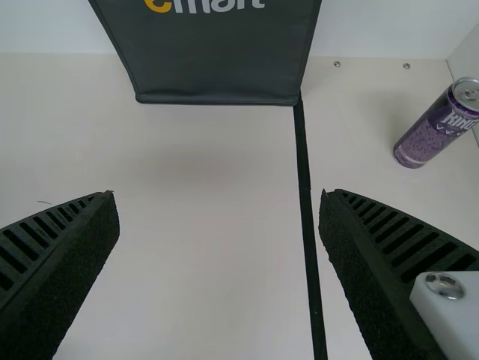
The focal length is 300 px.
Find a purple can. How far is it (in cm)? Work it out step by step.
Position in the image: (435, 126)
Endpoints: (428, 110), (454, 139)
Apparent size = sqrt((454 - 428)^2 + (139 - 110)^2) = 39 px
Real size: about 5.3 cm
Depth = focal length * real size / apparent size = 300 * 5.3 / 39 = 40.8 cm
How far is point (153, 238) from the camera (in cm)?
43.5
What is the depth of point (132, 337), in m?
0.380
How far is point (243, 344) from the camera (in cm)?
37.9
